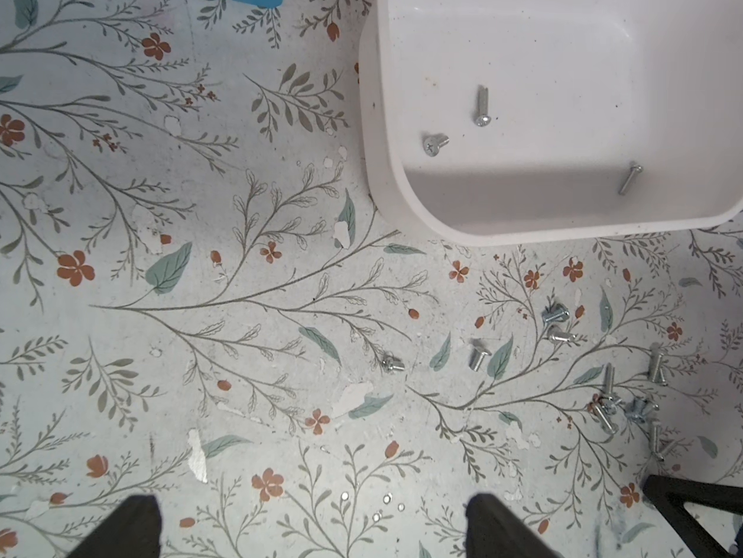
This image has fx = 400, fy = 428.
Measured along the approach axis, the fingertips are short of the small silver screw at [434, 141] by 8.1 inches.
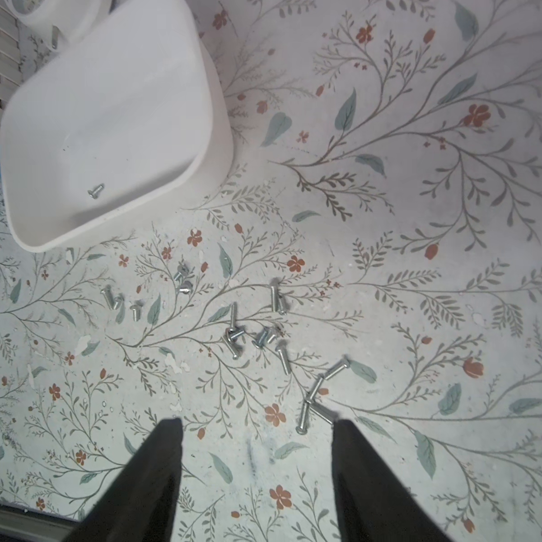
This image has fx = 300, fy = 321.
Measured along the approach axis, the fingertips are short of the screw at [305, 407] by 4.4 inches.
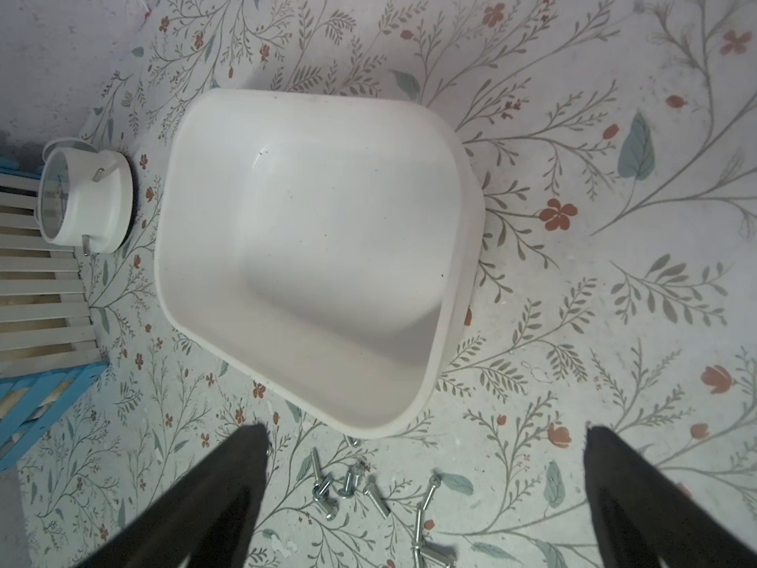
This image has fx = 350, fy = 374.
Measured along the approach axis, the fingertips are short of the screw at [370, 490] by 3.5 inches.
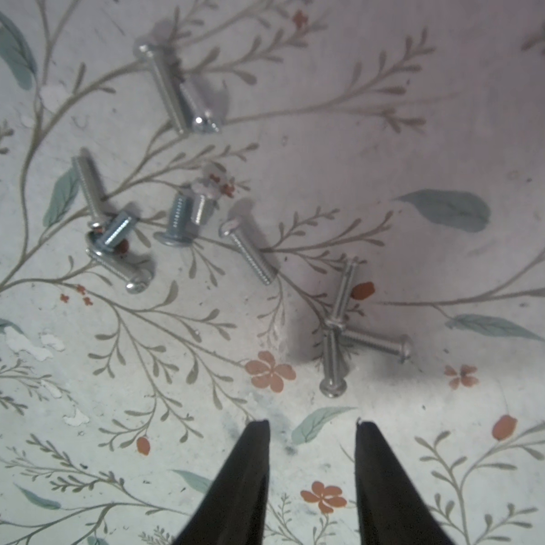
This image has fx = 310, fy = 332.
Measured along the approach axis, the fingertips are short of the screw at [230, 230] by 1.1 inches.
